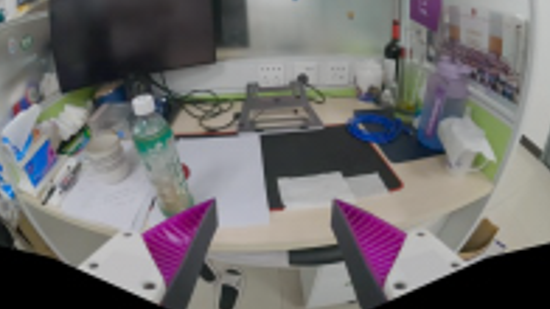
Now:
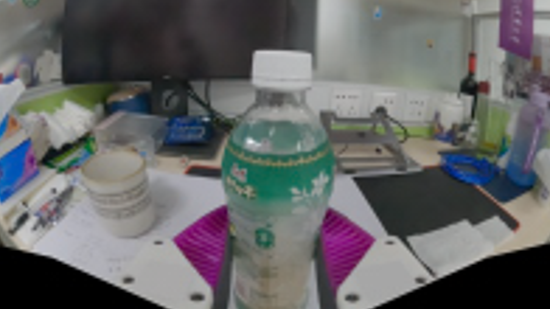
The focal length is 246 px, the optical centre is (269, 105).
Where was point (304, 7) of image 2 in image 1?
[231, 0]
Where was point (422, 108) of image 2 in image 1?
[343, 72]
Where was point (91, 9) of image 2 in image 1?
[71, 37]
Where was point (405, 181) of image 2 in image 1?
[301, 137]
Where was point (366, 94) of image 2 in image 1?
[287, 65]
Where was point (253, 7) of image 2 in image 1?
[185, 12]
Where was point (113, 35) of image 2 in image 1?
[90, 52]
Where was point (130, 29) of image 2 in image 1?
[101, 46]
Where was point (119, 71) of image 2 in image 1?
[99, 76]
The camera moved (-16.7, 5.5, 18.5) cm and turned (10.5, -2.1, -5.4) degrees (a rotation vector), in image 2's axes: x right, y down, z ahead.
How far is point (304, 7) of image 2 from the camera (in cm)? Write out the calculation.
Same point in image 1: (231, 0)
Lens distortion: too large to triangulate
Depth by eye ≈ 63.8 cm
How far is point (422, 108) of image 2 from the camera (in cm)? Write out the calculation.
Same point in image 1: (343, 72)
Lens distortion: too large to triangulate
Depth by eye ≈ 64.5 cm
